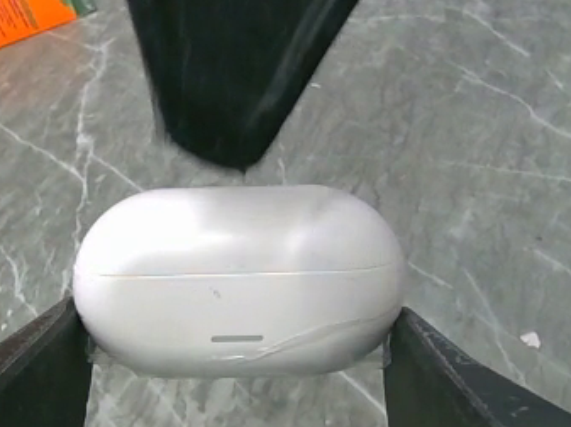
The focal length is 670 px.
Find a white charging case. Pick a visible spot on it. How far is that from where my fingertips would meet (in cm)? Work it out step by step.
Where the fingertips would meet: at (244, 320), depth ≈ 14.9 cm
White charging case: at (214, 280), depth ≈ 12.6 cm
Ahead = object depth − fingertip depth = 12.6 − 14.9 = -2.3 cm
Right of the fingertips ≈ -0.5 cm
Down from the fingertips ≈ -1.0 cm
Total distance = √(ahead² + right² + down²) = √((-2.3)² + (-0.5)² + (-1.0)²) = 2.6 cm
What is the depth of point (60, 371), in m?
0.119
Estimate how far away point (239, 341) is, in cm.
12.8
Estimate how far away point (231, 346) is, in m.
0.129
